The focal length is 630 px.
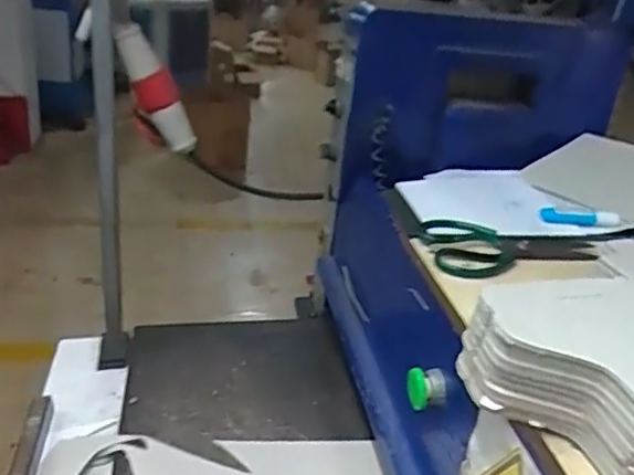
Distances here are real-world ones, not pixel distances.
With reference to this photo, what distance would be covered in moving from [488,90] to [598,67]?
179mm

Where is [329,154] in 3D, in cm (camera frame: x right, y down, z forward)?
(2.1, -13.8, 104.7)

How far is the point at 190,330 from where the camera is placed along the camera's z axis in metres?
1.045

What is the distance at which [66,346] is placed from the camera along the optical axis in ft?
3.250

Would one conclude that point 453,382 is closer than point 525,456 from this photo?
No

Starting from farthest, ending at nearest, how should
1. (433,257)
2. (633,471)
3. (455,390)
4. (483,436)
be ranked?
1. (433,257)
2. (455,390)
3. (483,436)
4. (633,471)

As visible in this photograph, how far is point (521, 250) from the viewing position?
719 millimetres

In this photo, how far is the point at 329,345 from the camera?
1053 mm

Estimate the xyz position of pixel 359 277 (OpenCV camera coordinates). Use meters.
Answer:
(0.062, 0.059, 0.918)

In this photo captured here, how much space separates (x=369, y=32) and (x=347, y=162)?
20.9 centimetres

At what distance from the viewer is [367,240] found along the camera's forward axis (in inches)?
36.41

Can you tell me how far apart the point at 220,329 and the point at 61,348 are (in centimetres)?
24.8

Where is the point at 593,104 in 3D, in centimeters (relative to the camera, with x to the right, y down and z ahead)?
(47.9, -23.1, 109.4)

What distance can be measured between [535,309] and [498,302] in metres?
0.027

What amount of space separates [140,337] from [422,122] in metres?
0.558

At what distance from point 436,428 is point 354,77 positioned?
56.0 centimetres

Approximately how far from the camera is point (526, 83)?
118.1cm

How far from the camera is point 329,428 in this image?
0.859 meters

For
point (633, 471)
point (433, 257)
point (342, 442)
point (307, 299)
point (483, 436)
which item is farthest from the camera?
point (307, 299)

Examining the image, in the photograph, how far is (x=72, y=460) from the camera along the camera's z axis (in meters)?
0.796

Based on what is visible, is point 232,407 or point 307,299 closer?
point 232,407

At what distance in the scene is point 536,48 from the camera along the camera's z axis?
1.027 metres

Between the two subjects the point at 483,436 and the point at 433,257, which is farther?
the point at 433,257
